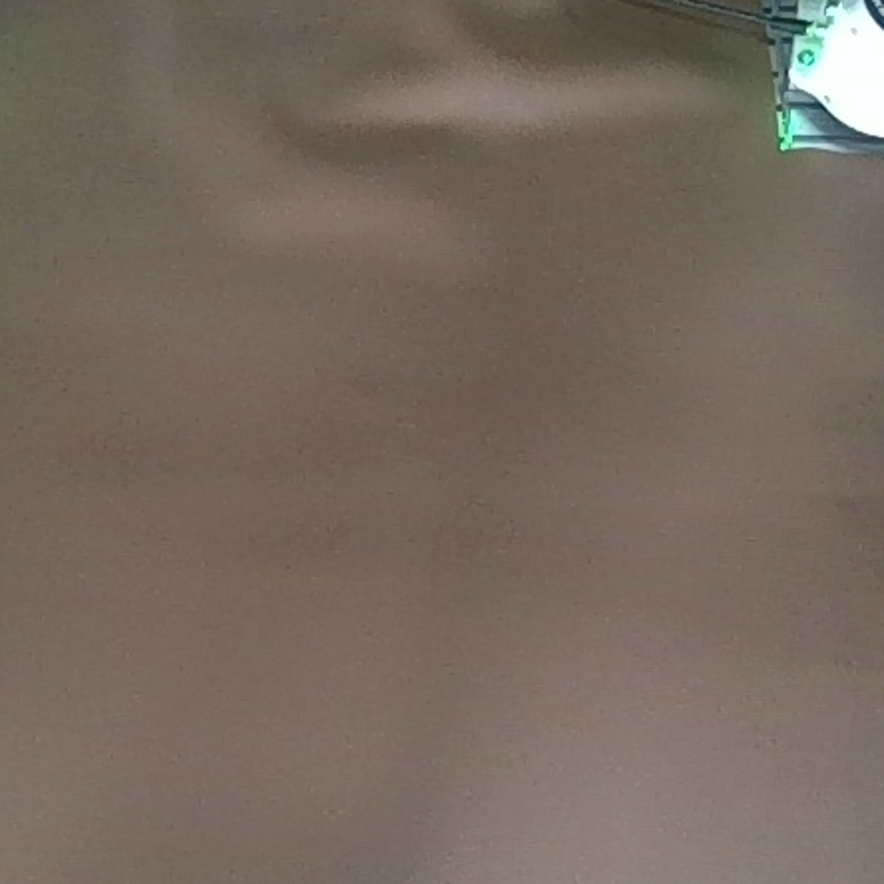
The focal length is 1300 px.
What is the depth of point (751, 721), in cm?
106.6
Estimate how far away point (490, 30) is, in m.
1.248
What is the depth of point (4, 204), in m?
1.222
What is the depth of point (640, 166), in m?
1.230
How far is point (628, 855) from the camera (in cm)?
103.1
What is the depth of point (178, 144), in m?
1.240
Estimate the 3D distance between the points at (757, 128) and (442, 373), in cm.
40.7
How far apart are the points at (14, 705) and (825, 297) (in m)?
0.807
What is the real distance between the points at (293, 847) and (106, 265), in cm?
56.0
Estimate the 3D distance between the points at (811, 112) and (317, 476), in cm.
61.4
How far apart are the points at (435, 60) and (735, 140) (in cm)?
29.7
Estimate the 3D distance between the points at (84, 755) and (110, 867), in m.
0.092
